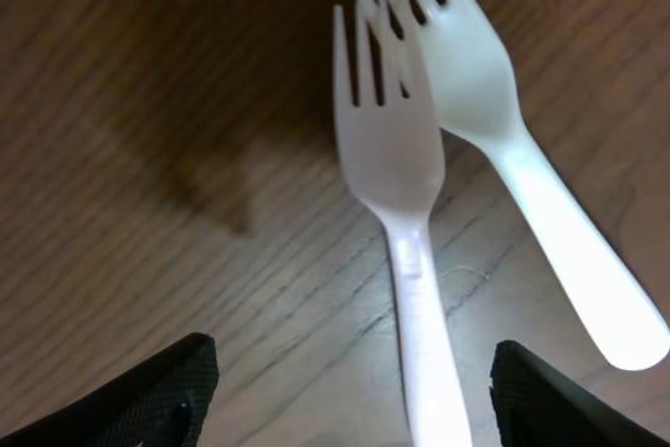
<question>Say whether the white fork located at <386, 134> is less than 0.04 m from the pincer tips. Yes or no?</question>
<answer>no</answer>
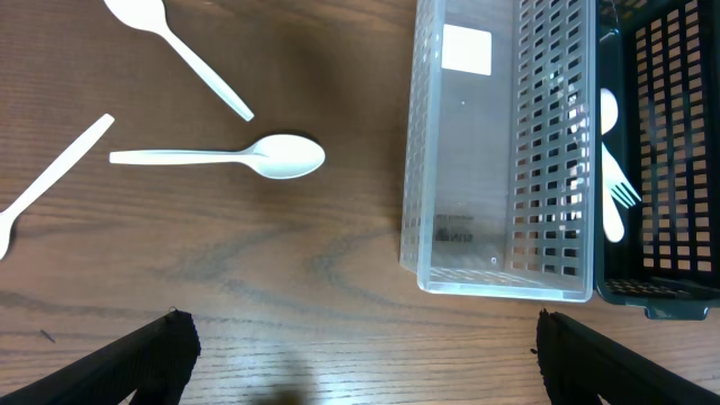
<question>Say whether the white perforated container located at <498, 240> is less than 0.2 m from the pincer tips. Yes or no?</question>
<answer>no</answer>
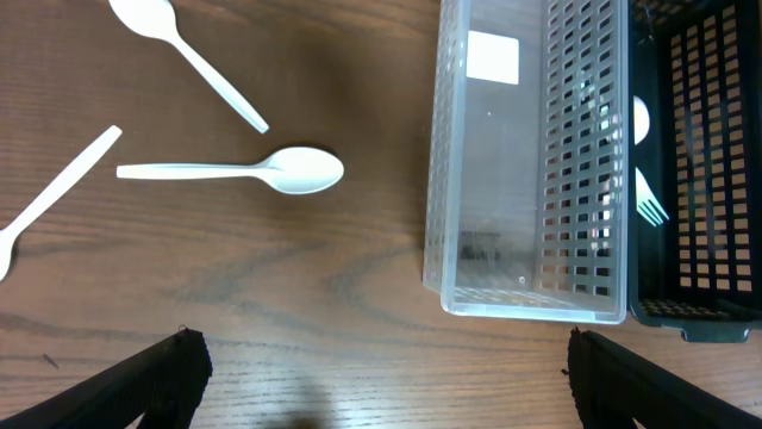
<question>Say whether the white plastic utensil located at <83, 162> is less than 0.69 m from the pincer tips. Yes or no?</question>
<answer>yes</answer>
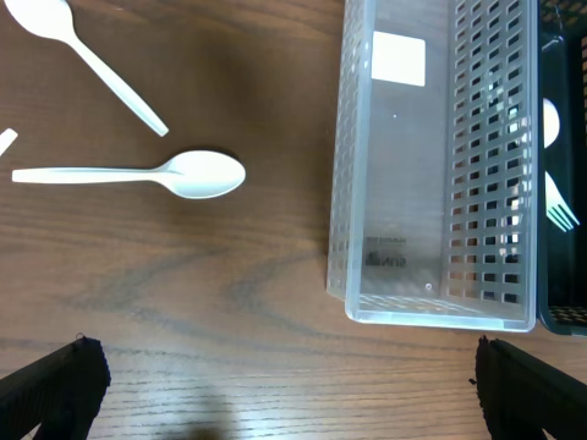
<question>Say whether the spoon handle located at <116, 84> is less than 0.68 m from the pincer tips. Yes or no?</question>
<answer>yes</answer>
